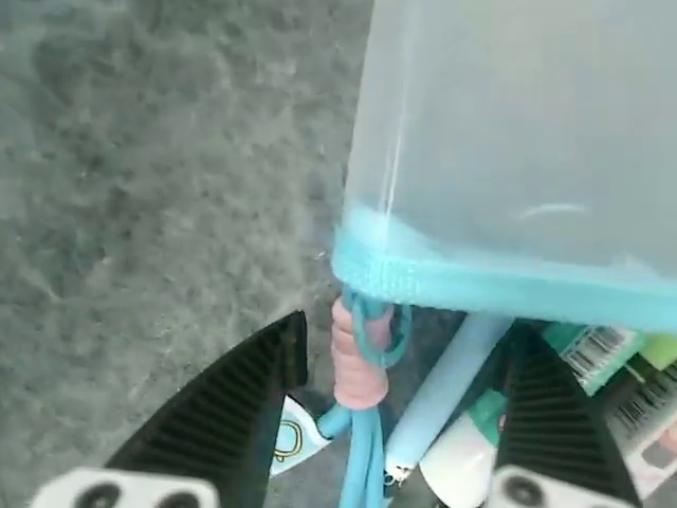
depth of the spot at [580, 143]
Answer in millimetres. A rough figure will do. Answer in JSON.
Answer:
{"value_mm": 117}
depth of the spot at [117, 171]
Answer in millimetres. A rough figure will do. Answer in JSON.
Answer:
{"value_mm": 118}
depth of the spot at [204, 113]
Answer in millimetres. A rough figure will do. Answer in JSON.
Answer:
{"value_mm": 114}
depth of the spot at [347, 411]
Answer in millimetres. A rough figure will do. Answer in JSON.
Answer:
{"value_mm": 135}
